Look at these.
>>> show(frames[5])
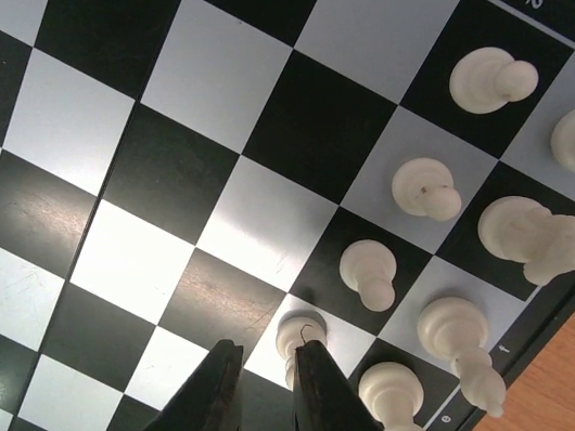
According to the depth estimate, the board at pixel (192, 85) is 11.5 centimetres from the camera.
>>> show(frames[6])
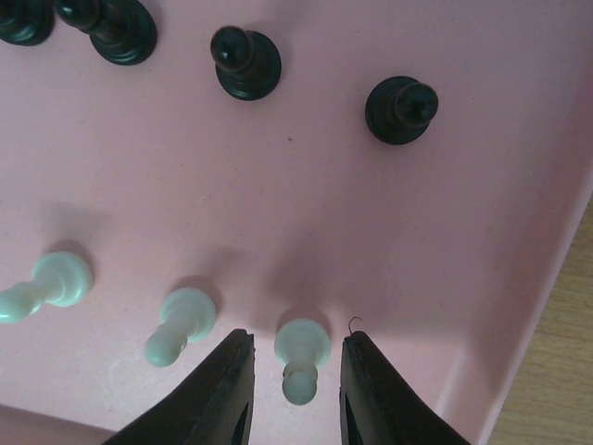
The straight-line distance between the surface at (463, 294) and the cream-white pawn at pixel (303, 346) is 4.6 centimetres.
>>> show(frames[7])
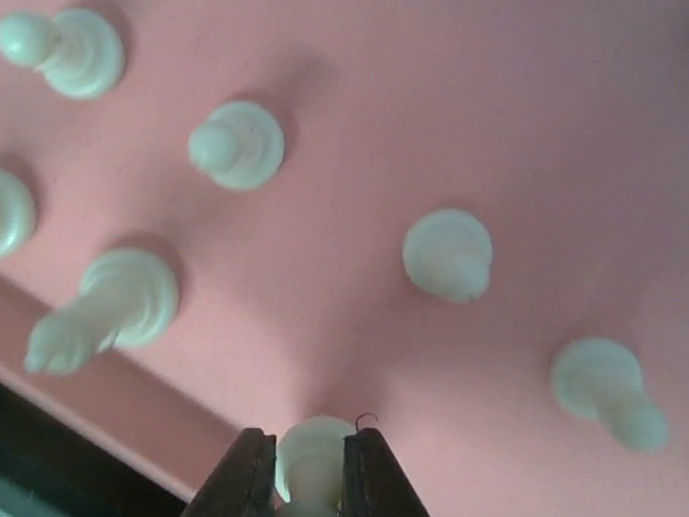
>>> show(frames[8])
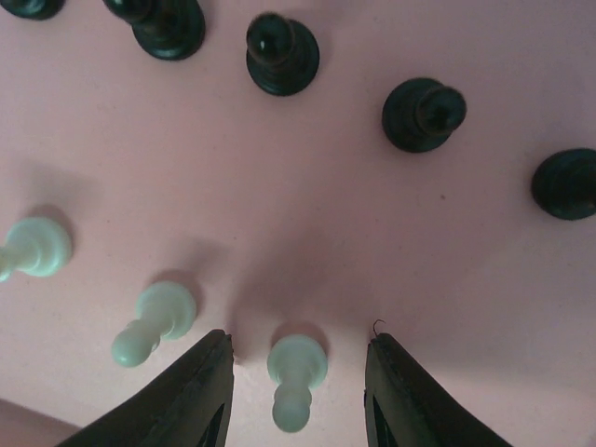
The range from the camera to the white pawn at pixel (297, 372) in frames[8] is 8.9 centimetres.
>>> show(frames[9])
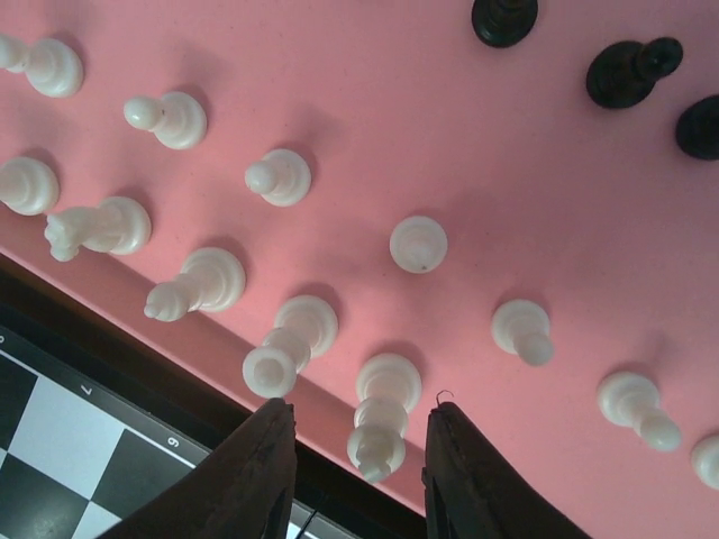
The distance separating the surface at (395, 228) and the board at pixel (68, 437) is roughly 12.4 centimetres.
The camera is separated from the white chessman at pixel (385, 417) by 10.5 centimetres.
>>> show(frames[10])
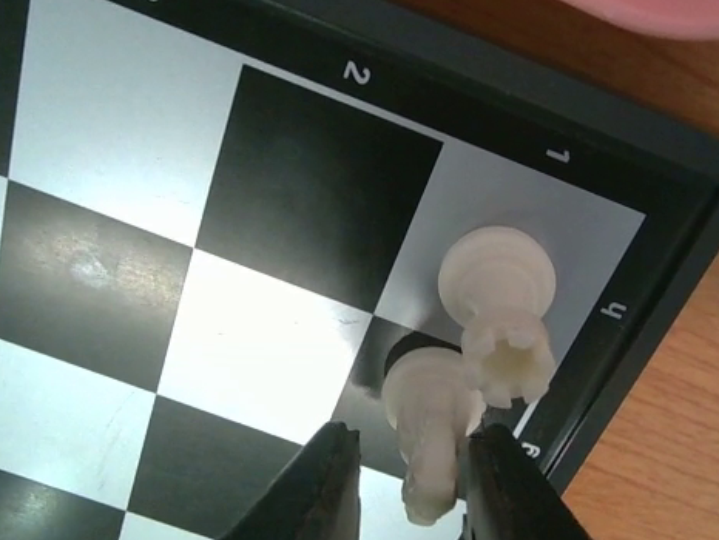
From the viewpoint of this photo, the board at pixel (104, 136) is 9.6 centimetres away.
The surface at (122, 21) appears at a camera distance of 8.8 centimetres.
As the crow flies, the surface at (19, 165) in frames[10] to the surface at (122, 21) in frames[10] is 3.0 centimetres.
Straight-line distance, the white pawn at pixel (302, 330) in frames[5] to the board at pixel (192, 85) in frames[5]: 7.9 centimetres.
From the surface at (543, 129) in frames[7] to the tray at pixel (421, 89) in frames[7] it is 2.3 centimetres.
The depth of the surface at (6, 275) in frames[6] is 10.6 centimetres.
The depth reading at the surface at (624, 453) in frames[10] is 12.8 centimetres.
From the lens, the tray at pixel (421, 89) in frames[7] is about 10.2 centimetres away.
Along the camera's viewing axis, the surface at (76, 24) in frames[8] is 8.4 centimetres out.
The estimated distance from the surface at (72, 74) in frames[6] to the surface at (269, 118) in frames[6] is 5.2 centimetres.
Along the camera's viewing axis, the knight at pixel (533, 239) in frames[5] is 10.4 centimetres out.
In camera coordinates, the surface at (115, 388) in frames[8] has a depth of 10.7 centimetres.
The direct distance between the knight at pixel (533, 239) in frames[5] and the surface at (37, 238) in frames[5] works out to 14.0 centimetres.
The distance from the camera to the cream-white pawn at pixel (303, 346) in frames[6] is 9.7 centimetres.
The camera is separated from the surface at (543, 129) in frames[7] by 10.2 centimetres.
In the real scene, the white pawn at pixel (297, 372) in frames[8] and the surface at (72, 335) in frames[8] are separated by 6.6 centimetres, point to point.
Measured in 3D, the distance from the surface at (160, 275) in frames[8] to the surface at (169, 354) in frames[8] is 2.4 centimetres.
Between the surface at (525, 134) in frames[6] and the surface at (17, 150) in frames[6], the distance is 13.3 centimetres.
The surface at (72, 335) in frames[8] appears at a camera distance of 10.4 centimetres.
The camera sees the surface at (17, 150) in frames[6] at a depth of 9.8 centimetres.
